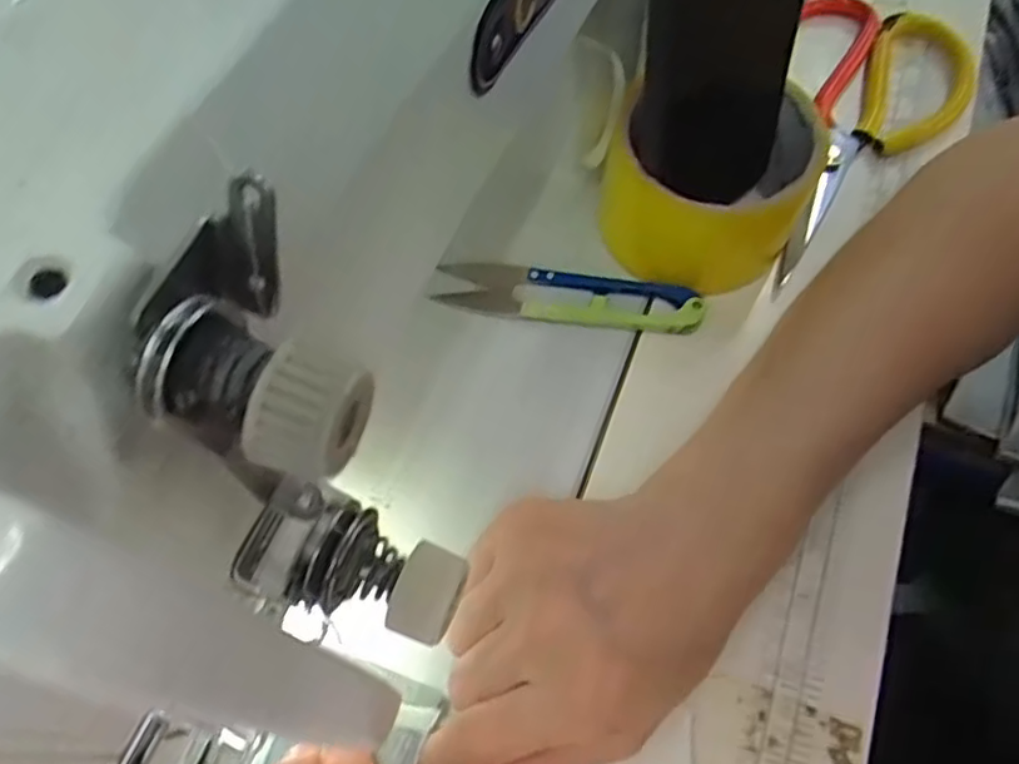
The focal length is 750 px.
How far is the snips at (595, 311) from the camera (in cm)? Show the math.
Edges: (436, 270), (705, 305)
Actual span ≈ 12.0 cm
Span in the image = √((705 − 436)² + (305 − 270)²) = 271 px
Distance from the camera = focal length × actual span / span in the image = 750 × 12.0 / 271 = 33.2 cm
